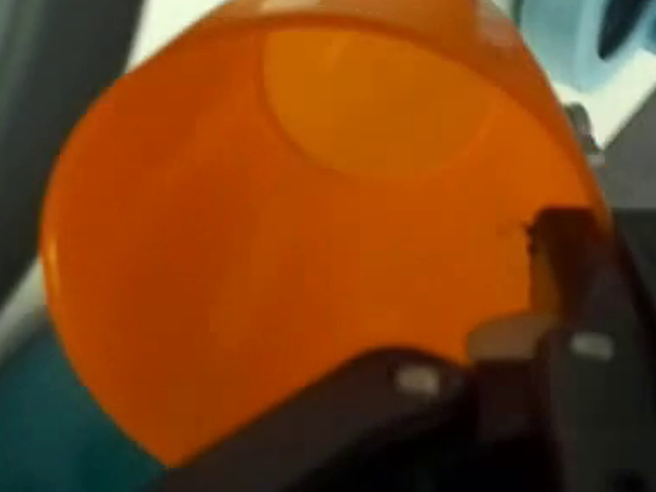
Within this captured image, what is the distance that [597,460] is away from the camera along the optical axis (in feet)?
0.336

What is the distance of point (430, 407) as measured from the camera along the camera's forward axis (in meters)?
0.117

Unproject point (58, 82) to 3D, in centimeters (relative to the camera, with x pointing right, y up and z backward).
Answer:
(-7.1, 4.4, -33.1)

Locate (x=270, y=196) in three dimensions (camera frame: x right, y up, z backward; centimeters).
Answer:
(-1.0, 0.9, -21.4)

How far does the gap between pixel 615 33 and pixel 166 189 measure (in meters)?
0.501

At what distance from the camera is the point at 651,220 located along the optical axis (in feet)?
0.527

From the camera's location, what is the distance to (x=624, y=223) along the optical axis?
159mm

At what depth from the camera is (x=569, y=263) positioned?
0.150 metres

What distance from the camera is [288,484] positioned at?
0.106m

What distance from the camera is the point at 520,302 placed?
20.6cm

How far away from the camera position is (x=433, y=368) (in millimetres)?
123

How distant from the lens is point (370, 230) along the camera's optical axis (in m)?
0.216

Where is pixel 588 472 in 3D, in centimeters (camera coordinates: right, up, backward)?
(2.1, -1.8, -10.1)
